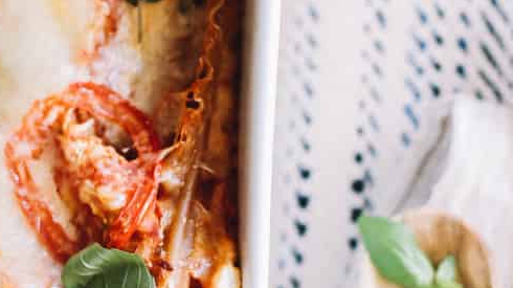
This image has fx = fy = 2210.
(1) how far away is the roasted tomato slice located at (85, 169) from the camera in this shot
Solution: 27.1 inches.
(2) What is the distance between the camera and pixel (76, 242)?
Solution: 27.4 inches.
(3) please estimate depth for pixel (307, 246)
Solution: 31.9 inches.
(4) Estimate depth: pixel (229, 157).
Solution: 27.9 inches.
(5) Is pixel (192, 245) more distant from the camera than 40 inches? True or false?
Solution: False.
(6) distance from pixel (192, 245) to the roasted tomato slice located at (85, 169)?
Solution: 1.7 inches.
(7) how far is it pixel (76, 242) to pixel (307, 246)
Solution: 5.6 inches.
